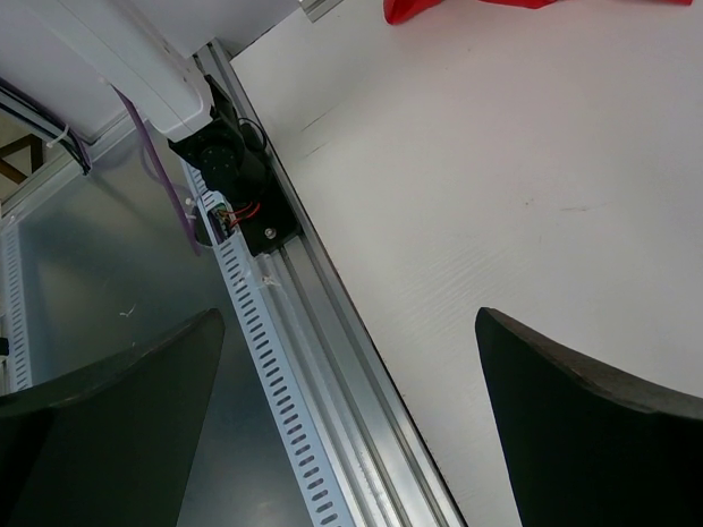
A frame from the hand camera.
Depth to the metal frame rail at x=329, y=332, please. Give it in cm. Format: JSON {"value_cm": 46.8}
Distance from camera: which is greater, the spot at x=416, y=156 or the spot at x=428, y=517? Format: JSON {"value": "spot at x=416, y=156"}
camera to the spot at x=540, y=147 distance pls
Give it in cm. Format: JSON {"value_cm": 44.8}
